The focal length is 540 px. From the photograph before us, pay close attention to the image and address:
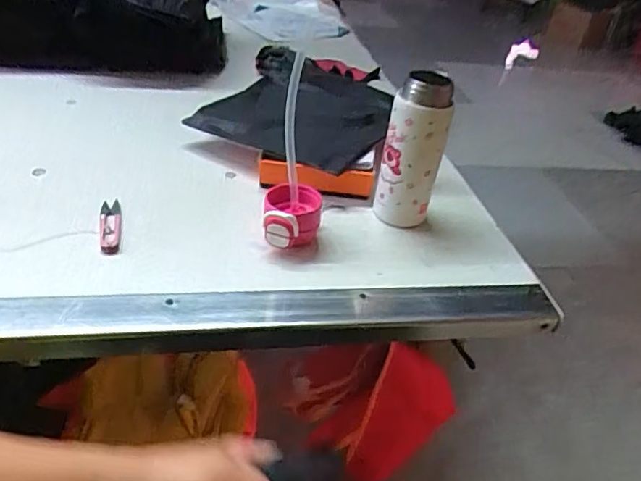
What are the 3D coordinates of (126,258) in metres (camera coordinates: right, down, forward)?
(-0.209, 0.020, 0.584)

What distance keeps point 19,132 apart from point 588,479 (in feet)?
4.95

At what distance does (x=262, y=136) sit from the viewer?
742 millimetres

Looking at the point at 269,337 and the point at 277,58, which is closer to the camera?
the point at 269,337

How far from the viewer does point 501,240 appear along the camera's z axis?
0.71 metres

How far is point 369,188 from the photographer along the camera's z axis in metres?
0.72

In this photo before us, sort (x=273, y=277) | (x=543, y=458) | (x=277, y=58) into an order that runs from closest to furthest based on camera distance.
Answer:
(x=273, y=277) → (x=277, y=58) → (x=543, y=458)

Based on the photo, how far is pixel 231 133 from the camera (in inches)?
30.03

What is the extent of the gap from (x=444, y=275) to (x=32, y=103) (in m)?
0.72

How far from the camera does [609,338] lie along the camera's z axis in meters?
1.93

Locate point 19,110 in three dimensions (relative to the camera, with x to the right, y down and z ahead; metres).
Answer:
(-0.496, -0.215, 0.895)

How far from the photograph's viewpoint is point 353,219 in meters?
0.70

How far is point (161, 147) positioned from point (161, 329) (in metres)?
0.37

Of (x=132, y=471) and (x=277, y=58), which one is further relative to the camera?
(x=277, y=58)

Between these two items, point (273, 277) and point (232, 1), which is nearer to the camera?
point (273, 277)

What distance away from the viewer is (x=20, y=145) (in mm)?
895

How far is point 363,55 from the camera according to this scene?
57.22 inches

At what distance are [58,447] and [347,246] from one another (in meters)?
0.39

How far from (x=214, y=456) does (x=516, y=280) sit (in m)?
0.43

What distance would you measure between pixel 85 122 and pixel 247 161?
0.31 meters

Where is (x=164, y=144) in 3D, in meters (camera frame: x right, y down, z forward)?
(-0.232, -0.142, 0.804)

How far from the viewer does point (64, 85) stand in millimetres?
873

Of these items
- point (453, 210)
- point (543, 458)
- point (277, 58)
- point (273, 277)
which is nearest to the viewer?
point (273, 277)
